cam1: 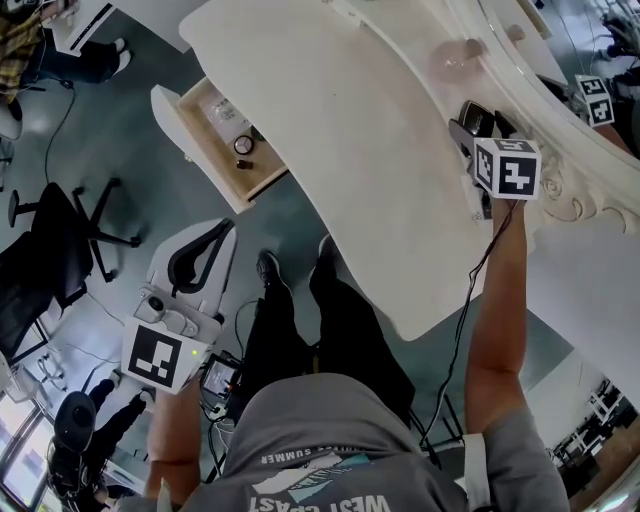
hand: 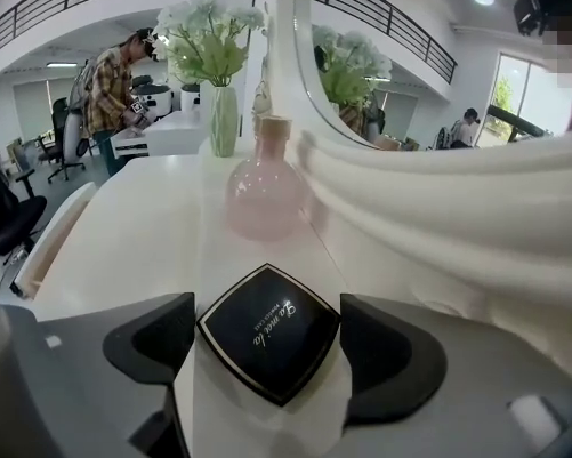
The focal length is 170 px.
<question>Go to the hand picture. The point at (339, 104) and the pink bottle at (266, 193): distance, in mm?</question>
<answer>roughly 313 millimetres</answer>
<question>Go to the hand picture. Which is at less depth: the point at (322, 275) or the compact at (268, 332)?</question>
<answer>the compact at (268, 332)</answer>
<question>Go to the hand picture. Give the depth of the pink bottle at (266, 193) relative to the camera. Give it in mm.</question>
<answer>roughly 154 millimetres</answer>
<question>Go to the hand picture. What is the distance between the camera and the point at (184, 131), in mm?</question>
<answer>roughly 832 millimetres</answer>
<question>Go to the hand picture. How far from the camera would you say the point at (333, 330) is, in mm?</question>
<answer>roughly 106 millimetres</answer>
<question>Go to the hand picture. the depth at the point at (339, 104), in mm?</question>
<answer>roughly 312 millimetres</answer>
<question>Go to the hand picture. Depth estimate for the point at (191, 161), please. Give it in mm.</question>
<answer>roughly 481 millimetres</answer>
